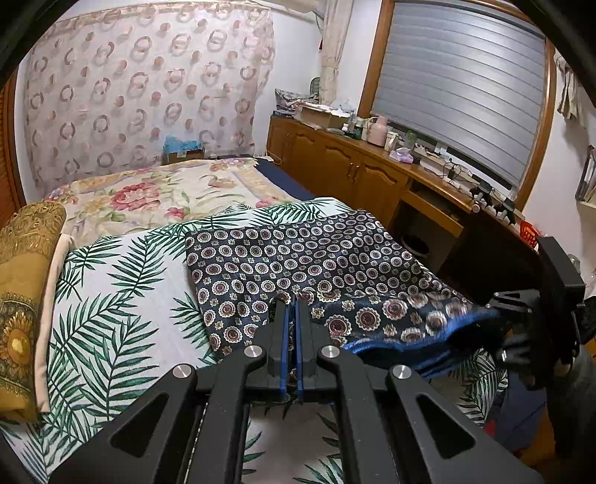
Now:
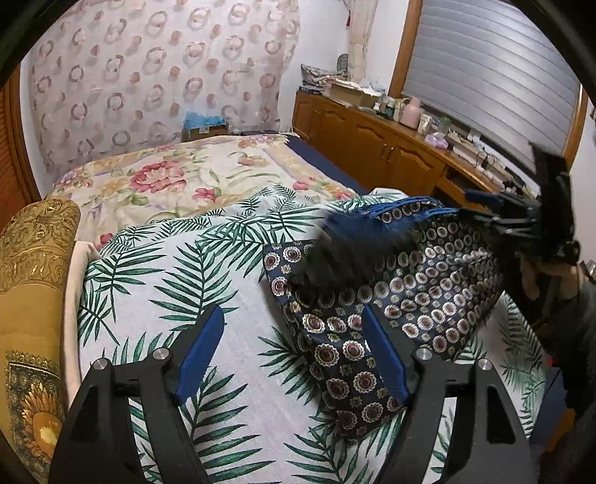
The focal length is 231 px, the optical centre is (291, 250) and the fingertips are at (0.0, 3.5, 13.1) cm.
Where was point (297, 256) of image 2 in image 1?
[207, 238]
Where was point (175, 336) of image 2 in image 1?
[119, 296]
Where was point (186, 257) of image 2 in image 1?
[136, 246]
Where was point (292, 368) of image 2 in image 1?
[192, 321]
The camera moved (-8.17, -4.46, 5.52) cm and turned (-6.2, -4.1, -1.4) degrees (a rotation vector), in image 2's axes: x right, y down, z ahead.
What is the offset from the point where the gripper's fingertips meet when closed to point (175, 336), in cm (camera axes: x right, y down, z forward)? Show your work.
In image 1: (119, 296)
Lens distortion: large, but it mostly cancels out here
Corrected for the turn = (119, 296) rotated by (6.2, 4.1, 1.4) degrees = (145, 265)
Disparity in y = 265 - 336 = -71 px
Pixels from centre = 265 - 250 = 15 px
Depth = (focal length * move down - pixels from centre * move ahead) / disparity = (231 * (-4.46) - 15 * 5.52) / (-71) = (-1030.26 - 82.8) / (-71) = -1113.06 / (-71) = 15.7 cm
Right of the camera ~ -9.3 cm
Down from the camera ~ 6.8 cm
Offset = (right, down, depth) - fingertips = (-9.3, 6.8, 15.7) - (0.0, 3.5, 13.1) = (-9.3, 3.3, 2.6) cm
Would closing now pinch that exact spot? no
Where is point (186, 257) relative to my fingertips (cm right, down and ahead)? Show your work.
In image 1: (136, 246)
Lens distortion: large, but it mostly cancels out here
Corrected for the turn = (136, 246) rotated by (6.2, 4.1, 1.4) degrees = (158, 218)
Disparity in y = 218 - 257 = -39 px
Pixels from centre = 218 - 250 = -32 px
Depth = (focal length * move down - pixels from centre * move ahead) / disparity = (231 * (-4.46) - (-32) * 5.52) / (-39) = (-1030.26 - (-176.64)) / (-39) = -853.62 / (-39) = 21.9 cm
Right of the camera ~ -10.8 cm
Down from the camera ~ 0.7 cm
Offset = (right, down, depth) - fingertips = (-10.8, 0.7, 21.9) - (0.0, 3.5, 13.1) = (-10.8, -2.8, 8.8) cm
Would closing now pinch that exact spot? no
